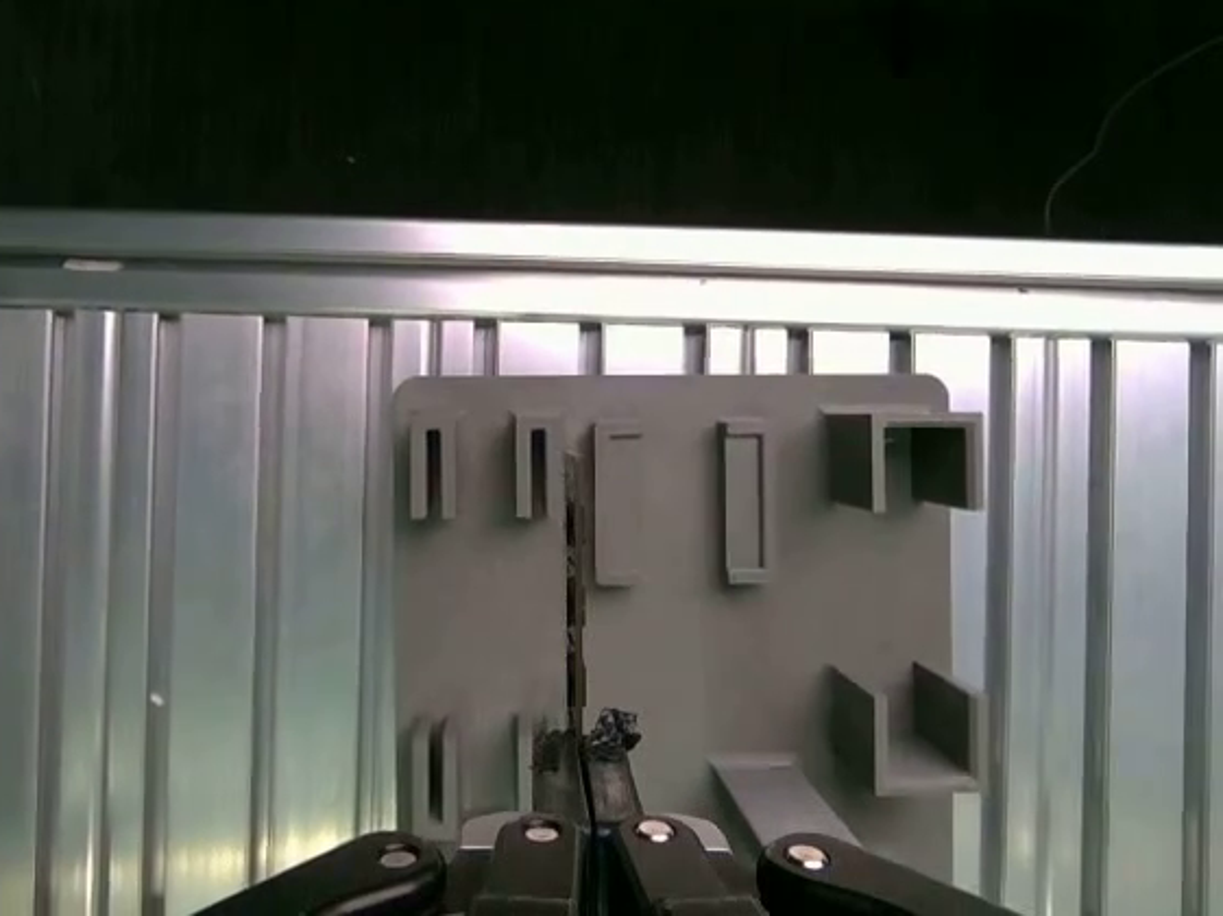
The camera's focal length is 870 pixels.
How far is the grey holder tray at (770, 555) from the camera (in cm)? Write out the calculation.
Physical span ≈ 20.5 cm
Edge pixels: (397, 624), (949, 624)
Span in pixels = 949 − 397 = 552 px
Depth = focal length × physical span / span in pixels = 870 × 20.5 / 552 = 32.3 cm
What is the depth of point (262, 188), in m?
1.109
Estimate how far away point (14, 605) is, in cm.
31.8
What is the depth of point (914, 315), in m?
0.328
